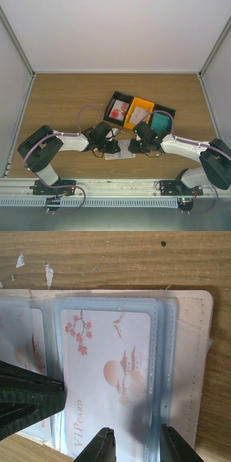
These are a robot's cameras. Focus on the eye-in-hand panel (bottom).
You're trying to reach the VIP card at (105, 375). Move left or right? Left.
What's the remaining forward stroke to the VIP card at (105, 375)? Roughly 2.2 cm ahead of the tips.
